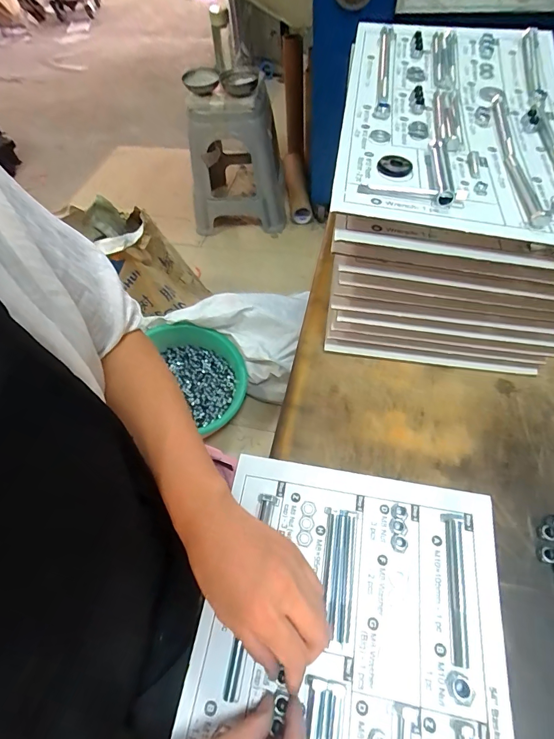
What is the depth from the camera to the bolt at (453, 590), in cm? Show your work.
Edge pixels: (452, 514), (459, 668)
Real size parallel to the image plane ≈ 12.8 cm
Size in the image = √((459 − 452)² + (668 − 514)²) = 154 px
Focal length ≈ 380 px
Depth = focal length × real size / size in the image = 380 × 12.8 / 154 = 31.6 cm
